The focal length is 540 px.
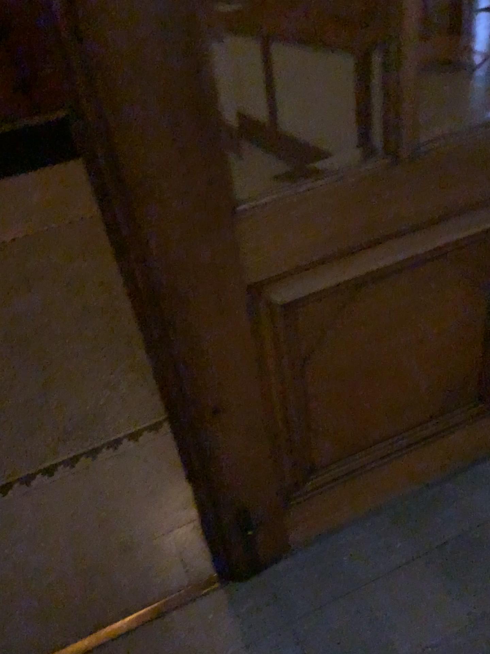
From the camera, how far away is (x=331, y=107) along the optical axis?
3.36 metres

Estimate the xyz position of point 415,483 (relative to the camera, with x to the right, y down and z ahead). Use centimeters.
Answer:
(52, 49, 163)

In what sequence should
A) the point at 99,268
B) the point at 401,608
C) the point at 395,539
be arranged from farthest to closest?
the point at 99,268 > the point at 395,539 > the point at 401,608

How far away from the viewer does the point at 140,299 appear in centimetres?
96

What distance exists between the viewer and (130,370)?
2.37 metres

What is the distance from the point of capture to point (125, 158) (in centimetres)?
83

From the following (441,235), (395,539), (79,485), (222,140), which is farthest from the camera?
(79,485)

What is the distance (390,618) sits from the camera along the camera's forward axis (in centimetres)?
136

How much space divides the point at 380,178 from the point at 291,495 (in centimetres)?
84

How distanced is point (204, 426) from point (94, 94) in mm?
694

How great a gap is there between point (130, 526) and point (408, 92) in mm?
1444

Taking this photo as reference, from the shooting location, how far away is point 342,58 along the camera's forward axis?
3129mm

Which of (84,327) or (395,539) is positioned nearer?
(395,539)

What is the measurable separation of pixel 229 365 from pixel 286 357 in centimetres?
13

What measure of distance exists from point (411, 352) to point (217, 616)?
0.86m

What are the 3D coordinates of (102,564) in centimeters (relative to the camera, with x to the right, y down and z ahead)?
(-42, 73, 161)

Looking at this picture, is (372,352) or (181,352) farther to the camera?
(372,352)

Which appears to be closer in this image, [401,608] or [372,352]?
[372,352]

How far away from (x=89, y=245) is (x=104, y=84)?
2.89 metres

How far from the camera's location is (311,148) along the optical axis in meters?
3.75

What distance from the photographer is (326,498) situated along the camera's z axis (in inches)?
58.5

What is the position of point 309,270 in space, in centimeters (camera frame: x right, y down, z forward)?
(13, -10, 108)

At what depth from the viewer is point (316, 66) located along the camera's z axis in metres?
3.39
